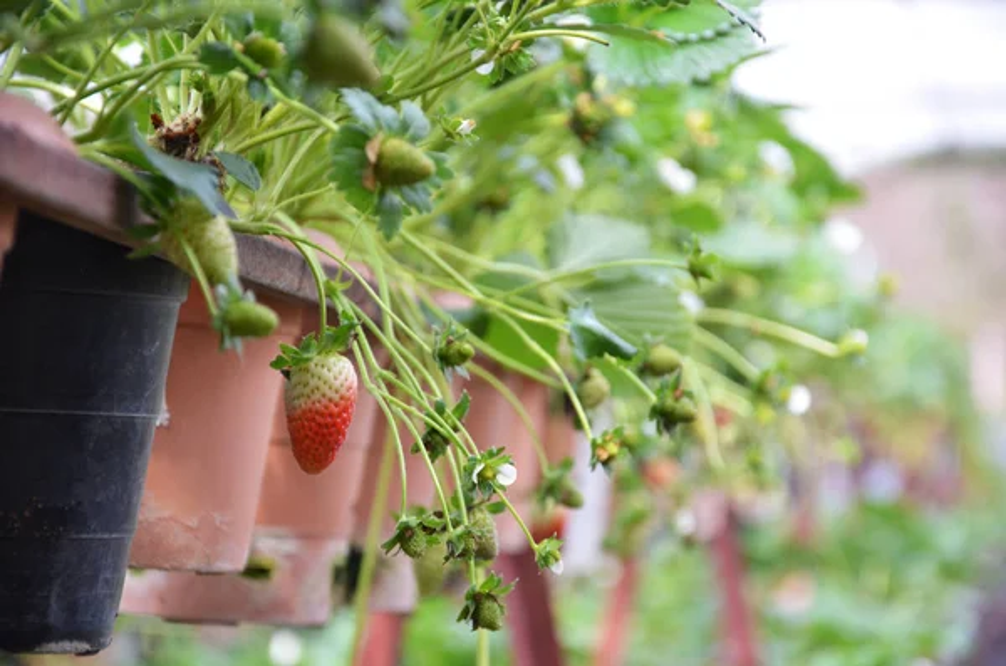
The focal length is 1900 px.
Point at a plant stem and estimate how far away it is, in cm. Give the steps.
Location: (596, 269)
Endpoints: (503, 294), (686, 267)
Span in pixels = sqrt((686 - 503)^2 + (294 - 267)^2) = 185 px
True span ≈ 6.9 cm
Distance = focal length * true span / span in pixels = 1900 * 6.9 / 185 = 70.9 cm
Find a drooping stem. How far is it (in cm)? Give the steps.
Location: (768, 329)
Endpoints: (701, 311), (840, 354)
Span in pixels = sqrt((840 - 701)^2 + (354 - 311)^2) = 145 px
True span ≈ 7.1 cm
Distance = focal length * true span / span in pixels = 1900 * 7.1 / 145 = 93.0 cm
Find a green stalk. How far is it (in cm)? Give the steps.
Location: (371, 547)
Endpoints: (354, 663), (393, 421)
Span in pixels = sqrt((393 - 354)^2 + (663 - 421)^2) = 245 px
True span ≈ 10.1 cm
Distance = focal length * true span / span in pixels = 1900 * 10.1 / 245 = 78.3 cm
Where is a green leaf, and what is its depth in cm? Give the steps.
Location: (669, 59)
Endpoints: (591, 66), (755, 51)
Span in pixels = sqrt((755 - 591)^2 + (66 - 51)^2) = 165 px
True span ≈ 6.2 cm
Distance = focal length * true span / span in pixels = 1900 * 6.2 / 165 = 71.4 cm
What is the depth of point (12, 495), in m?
0.53
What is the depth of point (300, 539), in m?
0.73
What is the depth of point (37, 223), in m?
0.53
